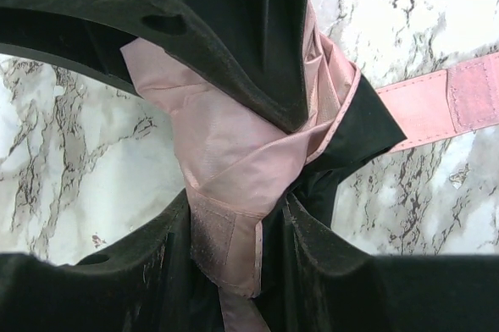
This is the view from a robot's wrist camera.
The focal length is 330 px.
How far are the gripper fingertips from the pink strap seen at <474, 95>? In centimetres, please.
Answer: 11.3 cm
